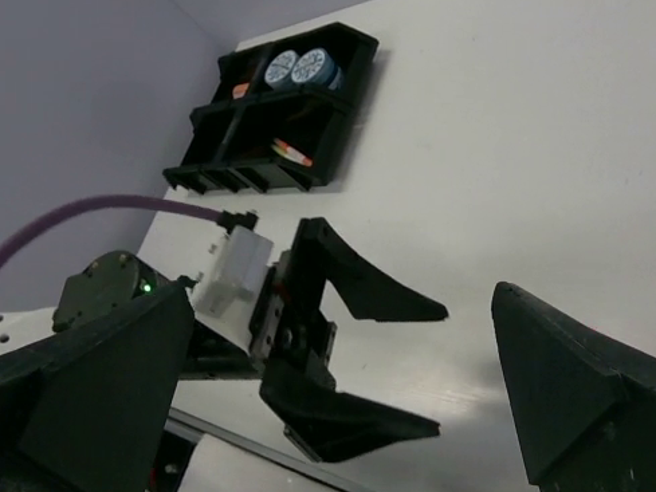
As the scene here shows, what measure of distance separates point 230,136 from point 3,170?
36.8 centimetres

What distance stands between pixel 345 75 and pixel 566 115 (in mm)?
345

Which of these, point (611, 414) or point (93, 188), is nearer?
point (611, 414)

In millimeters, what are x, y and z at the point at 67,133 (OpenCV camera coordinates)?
(-439, -191, 906)

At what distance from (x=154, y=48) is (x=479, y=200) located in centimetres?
75.4

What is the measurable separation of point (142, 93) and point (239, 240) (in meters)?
0.823

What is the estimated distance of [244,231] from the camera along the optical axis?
293mm

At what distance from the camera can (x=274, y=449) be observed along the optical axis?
581mm

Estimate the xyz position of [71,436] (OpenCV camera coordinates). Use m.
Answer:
(-0.044, 0.033, 0.094)

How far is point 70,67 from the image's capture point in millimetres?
907

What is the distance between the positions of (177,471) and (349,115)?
49.9 cm

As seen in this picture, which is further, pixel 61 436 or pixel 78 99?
pixel 78 99

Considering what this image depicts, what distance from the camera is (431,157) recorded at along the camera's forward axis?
2.047ft

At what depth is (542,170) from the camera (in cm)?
52.1

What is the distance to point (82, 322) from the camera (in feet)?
1.045

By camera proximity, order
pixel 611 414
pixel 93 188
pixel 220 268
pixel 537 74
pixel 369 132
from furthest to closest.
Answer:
pixel 93 188 → pixel 369 132 → pixel 537 74 → pixel 220 268 → pixel 611 414

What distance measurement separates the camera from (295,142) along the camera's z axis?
0.796 meters

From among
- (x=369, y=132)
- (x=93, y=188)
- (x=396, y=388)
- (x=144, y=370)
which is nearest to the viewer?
(x=144, y=370)

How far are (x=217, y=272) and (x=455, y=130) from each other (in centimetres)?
42.8

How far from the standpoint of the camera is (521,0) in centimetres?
64.6

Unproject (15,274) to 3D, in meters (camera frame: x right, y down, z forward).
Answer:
(-0.491, 0.044, 0.855)

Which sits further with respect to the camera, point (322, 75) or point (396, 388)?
point (322, 75)

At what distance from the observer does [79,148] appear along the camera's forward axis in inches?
36.25
